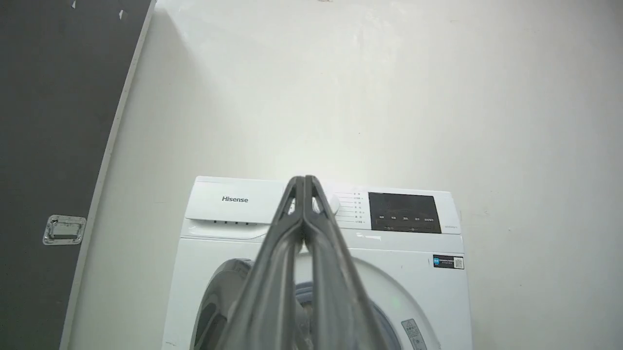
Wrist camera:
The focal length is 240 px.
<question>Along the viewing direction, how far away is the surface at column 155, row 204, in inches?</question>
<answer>31.7</answer>
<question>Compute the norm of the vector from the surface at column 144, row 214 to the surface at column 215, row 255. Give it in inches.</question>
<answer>19.7</answer>
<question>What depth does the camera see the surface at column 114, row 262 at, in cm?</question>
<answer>76.1</answer>
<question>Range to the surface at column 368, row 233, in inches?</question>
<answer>19.7</answer>
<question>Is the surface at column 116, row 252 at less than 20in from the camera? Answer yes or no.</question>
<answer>no</answer>
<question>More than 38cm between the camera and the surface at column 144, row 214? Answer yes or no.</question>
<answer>yes</answer>
